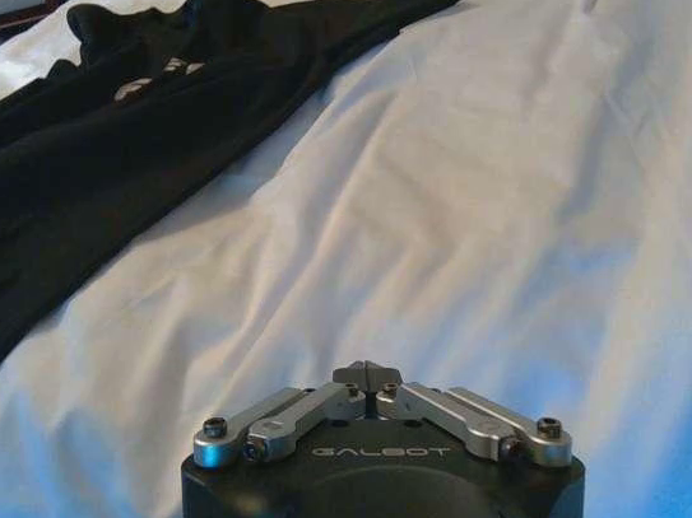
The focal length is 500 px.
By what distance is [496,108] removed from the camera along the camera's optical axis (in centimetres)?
37.6

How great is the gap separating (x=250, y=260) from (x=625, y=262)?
0.222m

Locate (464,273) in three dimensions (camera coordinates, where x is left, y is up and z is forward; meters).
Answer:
(-0.069, -0.008, 0.289)

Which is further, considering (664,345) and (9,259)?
(9,259)

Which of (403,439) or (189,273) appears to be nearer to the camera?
(403,439)

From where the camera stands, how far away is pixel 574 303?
0.265 m

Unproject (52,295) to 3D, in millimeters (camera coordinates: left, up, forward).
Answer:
(197, -25, 332)

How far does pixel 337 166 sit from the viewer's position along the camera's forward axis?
0.376 metres

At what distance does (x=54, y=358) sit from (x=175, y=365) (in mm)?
82

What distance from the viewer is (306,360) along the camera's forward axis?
273mm

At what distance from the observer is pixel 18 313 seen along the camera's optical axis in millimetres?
328

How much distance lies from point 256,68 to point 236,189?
0.447 ft

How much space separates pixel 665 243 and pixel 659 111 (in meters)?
0.114

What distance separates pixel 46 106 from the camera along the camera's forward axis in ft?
1.606

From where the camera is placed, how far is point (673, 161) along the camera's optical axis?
31.0 cm

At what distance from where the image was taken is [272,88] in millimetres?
433

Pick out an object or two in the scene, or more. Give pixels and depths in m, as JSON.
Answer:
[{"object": "clothes", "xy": [129, 119], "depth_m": 0.419}]

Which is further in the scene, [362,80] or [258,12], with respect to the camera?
[258,12]
